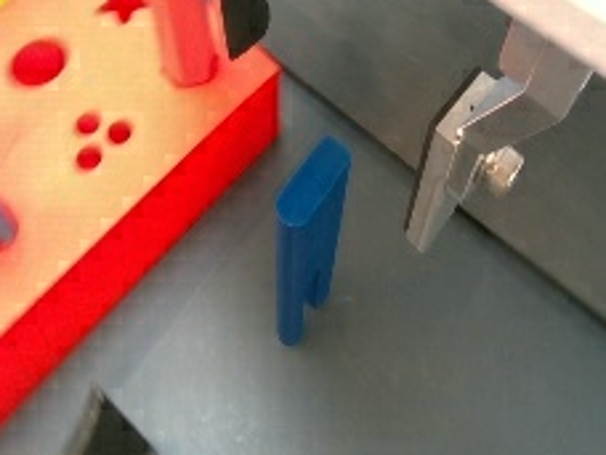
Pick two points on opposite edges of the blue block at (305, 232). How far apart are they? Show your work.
Actual size ~ 10.0 cm
Edge pixels: (288, 344), (319, 144)
Size in the image = sqrt((319 - 288)**2 + (344 - 144)**2) = 202 px
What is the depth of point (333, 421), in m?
0.226
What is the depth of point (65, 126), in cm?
24.1
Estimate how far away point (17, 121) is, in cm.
24.0
